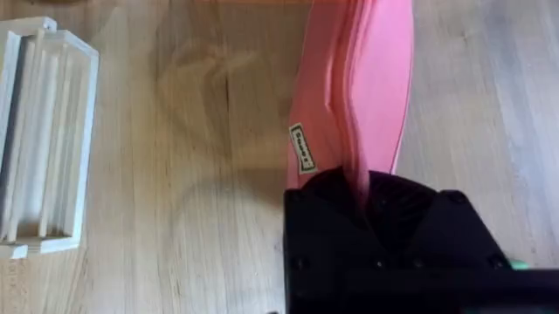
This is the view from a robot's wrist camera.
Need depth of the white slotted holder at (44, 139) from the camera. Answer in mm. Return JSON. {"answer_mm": 274}
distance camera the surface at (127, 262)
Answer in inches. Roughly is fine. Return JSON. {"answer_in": 11}
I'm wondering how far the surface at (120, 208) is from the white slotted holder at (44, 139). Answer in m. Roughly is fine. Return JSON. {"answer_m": 0.09}
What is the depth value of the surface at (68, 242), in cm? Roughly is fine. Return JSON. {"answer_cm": 27}
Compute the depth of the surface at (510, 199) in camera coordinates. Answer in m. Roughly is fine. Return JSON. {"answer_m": 0.25}
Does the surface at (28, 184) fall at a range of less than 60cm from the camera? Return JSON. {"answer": true}
